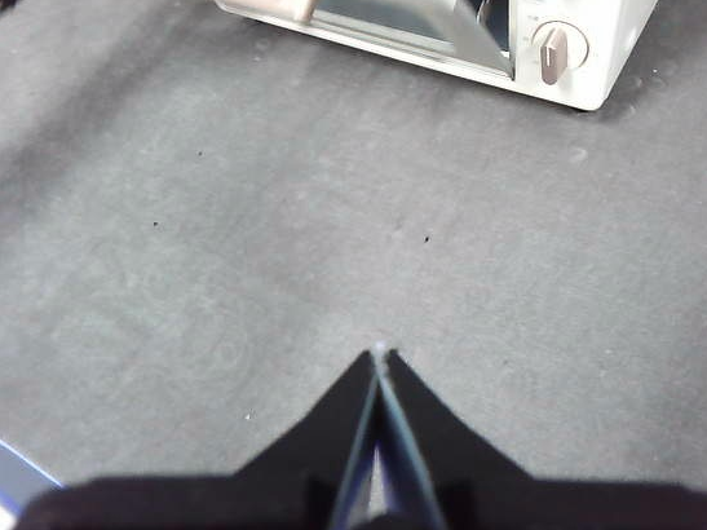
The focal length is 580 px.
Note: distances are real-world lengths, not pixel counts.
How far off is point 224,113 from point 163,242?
0.446 ft

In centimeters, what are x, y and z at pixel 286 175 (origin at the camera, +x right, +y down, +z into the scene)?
(-5.5, -7.3, 47.5)

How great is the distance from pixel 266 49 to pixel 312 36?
1.76 inches

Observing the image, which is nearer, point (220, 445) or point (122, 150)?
point (220, 445)

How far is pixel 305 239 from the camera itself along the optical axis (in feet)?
1.445

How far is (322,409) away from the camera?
99 mm

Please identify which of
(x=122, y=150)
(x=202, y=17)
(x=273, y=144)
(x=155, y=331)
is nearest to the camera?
(x=155, y=331)

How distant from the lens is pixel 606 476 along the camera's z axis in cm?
32.0

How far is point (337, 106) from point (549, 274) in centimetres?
23.5

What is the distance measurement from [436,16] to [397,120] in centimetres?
12.6

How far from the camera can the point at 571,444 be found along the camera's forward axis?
332 millimetres

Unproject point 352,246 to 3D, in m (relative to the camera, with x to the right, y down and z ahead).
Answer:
(-0.001, -0.014, 0.429)

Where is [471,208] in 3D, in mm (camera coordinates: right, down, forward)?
(86, -41, 422)

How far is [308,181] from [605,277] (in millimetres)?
234

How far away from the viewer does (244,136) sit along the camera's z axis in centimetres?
50.7

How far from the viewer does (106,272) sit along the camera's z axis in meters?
0.466

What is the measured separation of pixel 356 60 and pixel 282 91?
0.237 feet

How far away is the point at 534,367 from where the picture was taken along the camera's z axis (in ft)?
1.172

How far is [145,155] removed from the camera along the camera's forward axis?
52.0 cm

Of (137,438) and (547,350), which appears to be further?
(137,438)

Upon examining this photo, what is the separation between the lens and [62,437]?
15.95 inches

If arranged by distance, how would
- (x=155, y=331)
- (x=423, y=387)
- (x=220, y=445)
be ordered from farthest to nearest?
(x=155, y=331)
(x=220, y=445)
(x=423, y=387)

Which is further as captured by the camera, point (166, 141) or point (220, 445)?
point (166, 141)
